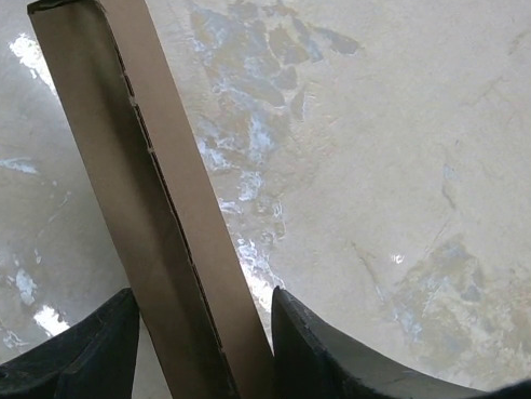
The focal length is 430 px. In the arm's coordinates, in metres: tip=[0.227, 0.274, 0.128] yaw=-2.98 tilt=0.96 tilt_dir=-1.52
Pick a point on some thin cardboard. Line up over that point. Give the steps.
Thin cardboard: at (98, 40)
Going straight down, the gripper lands at: (205, 297)
Offset right in the image: about -0.037 m
Offset up in the image: about 0.078 m
Image right, in the arm's axes = (cos(yaw), sin(yaw)) = (cos(-2.98), sin(-2.98)) = (-0.987, -0.161)
Image up, in the arm's axes = (-sin(yaw), cos(yaw)) = (0.161, -0.987)
Move = offset right * image right + offset up * image up = -0.037 * (-0.987, -0.161) + 0.078 * (0.161, -0.987) = (0.049, -0.071) m
New position = tip + move = (0.227, 0.274) + (0.049, -0.071) = (0.276, 0.203) m
Length of the move = sqrt(0.049^2 + (-0.071)^2) = 0.086 m
Lined up to begin with (within 0.02 m)? 0.086 >= 0.02, so no
